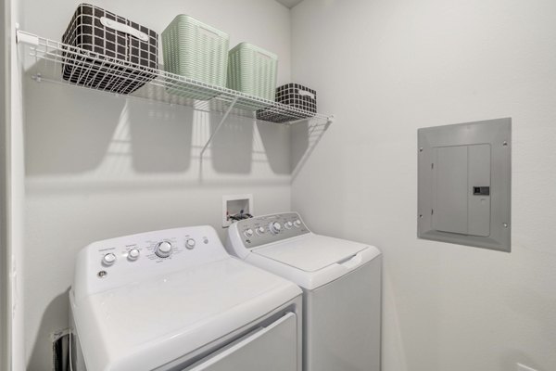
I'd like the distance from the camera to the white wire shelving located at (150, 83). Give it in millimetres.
1341
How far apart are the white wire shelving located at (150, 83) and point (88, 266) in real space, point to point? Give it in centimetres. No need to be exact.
77
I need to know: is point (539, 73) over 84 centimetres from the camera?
yes
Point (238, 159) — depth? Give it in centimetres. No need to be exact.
185
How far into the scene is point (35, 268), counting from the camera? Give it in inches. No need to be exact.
48
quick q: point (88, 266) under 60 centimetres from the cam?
no
